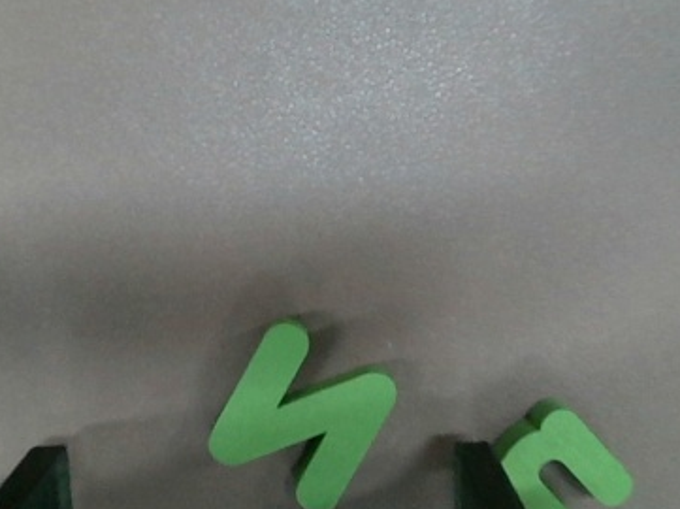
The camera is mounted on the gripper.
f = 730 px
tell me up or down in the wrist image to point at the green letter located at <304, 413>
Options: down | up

up

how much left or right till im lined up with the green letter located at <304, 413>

right by 0.9 centimeters

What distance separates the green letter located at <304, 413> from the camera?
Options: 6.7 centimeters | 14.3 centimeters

14.3 centimeters

